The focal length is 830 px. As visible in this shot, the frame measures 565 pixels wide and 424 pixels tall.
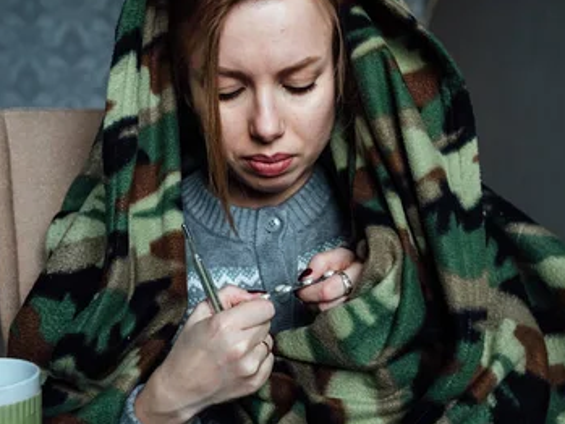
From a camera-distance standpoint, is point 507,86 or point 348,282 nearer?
point 348,282

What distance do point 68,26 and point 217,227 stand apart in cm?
271

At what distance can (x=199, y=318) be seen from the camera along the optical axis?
84cm

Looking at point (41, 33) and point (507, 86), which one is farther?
point (41, 33)

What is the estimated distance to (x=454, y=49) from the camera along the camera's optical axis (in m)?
2.62

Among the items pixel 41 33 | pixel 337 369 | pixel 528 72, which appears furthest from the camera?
pixel 41 33

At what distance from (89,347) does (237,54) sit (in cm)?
35

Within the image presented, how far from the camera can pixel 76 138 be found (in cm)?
112

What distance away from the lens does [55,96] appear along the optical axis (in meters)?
3.53

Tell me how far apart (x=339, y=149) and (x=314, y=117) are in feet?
0.45

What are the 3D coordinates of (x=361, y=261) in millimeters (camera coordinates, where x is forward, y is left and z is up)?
(970, -91, -57)

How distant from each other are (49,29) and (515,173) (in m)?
2.16

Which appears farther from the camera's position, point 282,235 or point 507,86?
point 507,86

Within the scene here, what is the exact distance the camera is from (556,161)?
198 centimetres

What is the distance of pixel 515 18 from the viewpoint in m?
2.19

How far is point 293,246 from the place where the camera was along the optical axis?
1.02m

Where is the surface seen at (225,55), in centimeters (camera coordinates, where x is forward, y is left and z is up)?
(88, 6, 17)

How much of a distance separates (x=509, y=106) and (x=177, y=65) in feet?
4.61

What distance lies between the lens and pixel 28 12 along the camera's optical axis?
11.4 feet

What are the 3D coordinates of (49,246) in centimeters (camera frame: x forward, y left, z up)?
(99, 28, -4)

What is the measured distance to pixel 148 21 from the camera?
1024 mm

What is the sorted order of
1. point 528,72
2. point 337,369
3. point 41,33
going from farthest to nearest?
point 41,33 > point 528,72 > point 337,369

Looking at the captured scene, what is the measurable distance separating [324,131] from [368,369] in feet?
0.89
